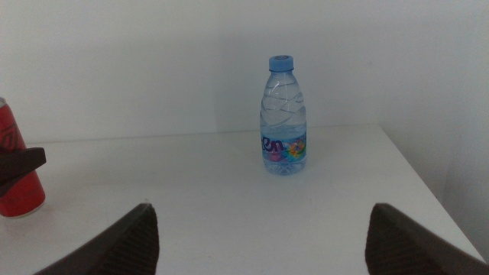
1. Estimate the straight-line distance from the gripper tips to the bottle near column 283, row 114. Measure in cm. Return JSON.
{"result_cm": 35.3}
